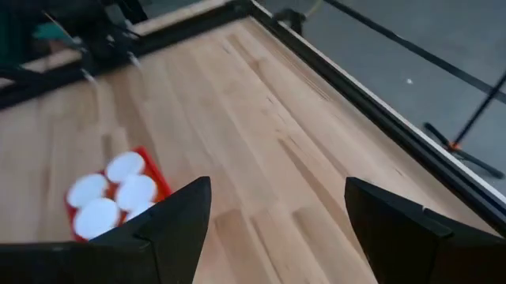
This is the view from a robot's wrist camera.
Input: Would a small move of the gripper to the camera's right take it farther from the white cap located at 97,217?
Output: yes
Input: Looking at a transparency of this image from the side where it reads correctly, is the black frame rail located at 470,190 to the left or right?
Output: right
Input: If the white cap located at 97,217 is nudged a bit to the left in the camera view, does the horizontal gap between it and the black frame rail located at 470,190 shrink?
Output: no
